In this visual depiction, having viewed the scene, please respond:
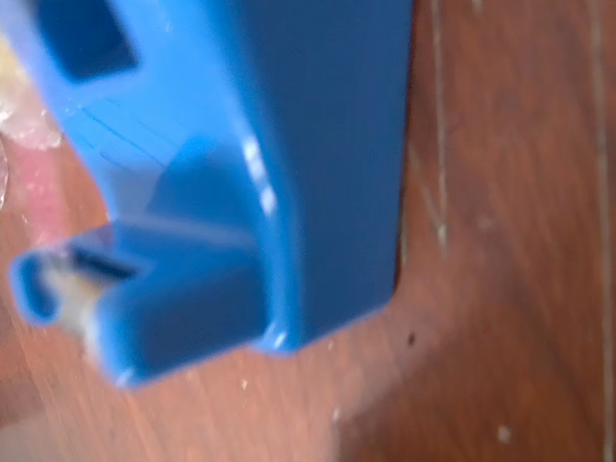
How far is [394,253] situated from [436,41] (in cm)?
2.9

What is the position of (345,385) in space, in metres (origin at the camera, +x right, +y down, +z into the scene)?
(0.008, 0.030, 0.086)

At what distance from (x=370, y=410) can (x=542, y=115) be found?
0.058 m

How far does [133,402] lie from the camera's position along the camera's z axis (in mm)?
164

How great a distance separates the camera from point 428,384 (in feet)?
0.235

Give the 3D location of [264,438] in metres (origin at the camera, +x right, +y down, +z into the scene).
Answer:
(-0.012, 0.052, 0.110)

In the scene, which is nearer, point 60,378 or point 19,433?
point 60,378

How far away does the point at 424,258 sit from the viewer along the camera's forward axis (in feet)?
0.221

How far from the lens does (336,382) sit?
8.7 cm

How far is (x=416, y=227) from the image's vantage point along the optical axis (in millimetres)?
67

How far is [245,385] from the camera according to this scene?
11.0cm

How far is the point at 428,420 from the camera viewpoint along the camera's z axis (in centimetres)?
7.3

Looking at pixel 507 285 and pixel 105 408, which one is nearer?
pixel 507 285

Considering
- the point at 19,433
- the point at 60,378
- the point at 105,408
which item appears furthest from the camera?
the point at 19,433

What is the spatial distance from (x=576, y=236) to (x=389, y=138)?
27mm

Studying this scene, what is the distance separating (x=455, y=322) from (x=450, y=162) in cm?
2.3

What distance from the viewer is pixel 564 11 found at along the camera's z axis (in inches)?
1.93
